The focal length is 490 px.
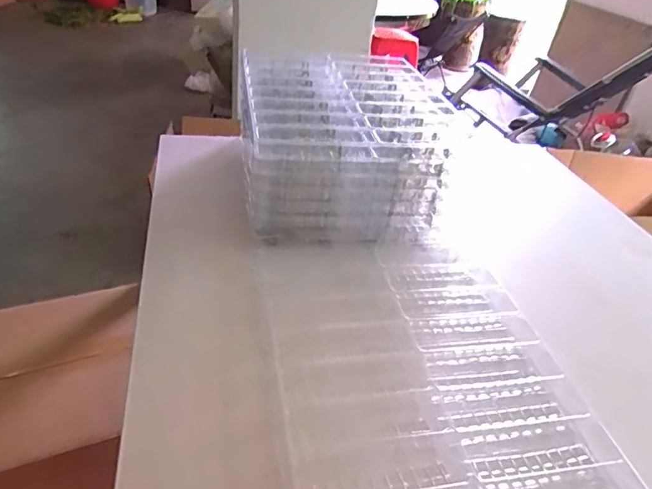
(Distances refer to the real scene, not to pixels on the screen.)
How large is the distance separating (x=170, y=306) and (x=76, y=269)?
5.184 ft

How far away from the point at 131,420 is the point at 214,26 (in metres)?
2.268

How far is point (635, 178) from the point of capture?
2.337 m

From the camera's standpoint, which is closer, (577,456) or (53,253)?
(577,456)

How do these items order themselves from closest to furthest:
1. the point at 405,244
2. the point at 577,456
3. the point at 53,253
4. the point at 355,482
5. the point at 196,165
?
the point at 355,482
the point at 577,456
the point at 405,244
the point at 196,165
the point at 53,253

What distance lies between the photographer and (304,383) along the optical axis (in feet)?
1.770

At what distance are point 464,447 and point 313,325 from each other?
0.718 feet

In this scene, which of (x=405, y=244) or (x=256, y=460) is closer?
(x=256, y=460)

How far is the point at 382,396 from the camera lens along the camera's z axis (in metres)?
0.526

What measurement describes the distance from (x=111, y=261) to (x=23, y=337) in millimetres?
1172

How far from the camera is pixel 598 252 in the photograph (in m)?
0.822

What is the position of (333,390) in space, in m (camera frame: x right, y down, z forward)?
(0.008, 0.158, 0.529)

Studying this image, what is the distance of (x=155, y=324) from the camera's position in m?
0.590

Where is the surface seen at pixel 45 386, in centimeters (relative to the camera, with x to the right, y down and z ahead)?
(-47.4, 24.1, 82.6)

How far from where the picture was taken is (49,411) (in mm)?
800

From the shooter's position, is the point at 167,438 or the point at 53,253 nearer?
the point at 167,438

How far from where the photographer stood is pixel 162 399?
507 mm

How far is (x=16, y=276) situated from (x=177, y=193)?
1422 mm

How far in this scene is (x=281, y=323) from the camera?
2.013 ft

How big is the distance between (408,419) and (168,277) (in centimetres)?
36.9

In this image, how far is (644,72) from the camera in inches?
93.12

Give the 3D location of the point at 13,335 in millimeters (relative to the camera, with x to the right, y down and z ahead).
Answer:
(-566, 164, 884)

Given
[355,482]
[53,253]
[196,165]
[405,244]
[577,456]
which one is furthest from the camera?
[53,253]
